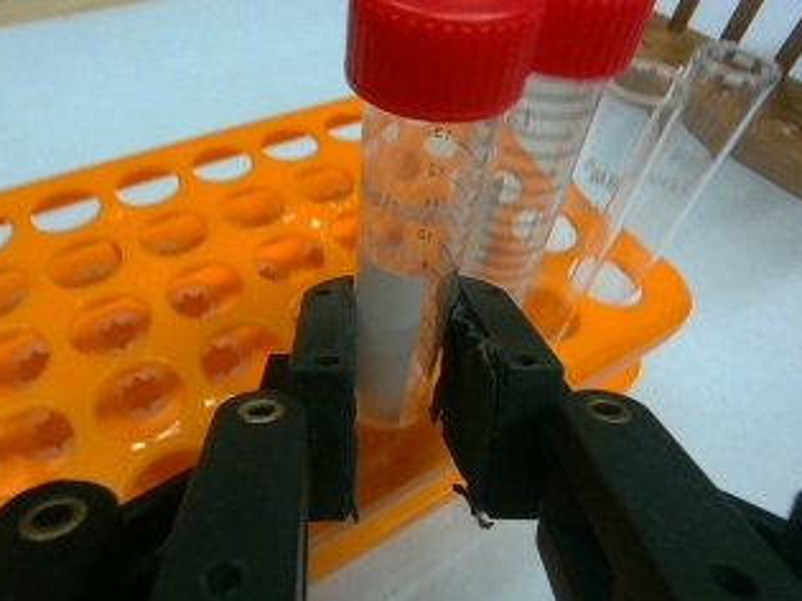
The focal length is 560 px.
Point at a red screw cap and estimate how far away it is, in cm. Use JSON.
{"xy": [441, 52], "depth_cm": 4.7}
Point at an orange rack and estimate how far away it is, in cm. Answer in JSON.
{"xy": [47, 317], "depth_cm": 12.5}
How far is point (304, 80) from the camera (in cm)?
29.1
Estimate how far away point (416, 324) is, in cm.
7.9
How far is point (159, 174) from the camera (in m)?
0.162
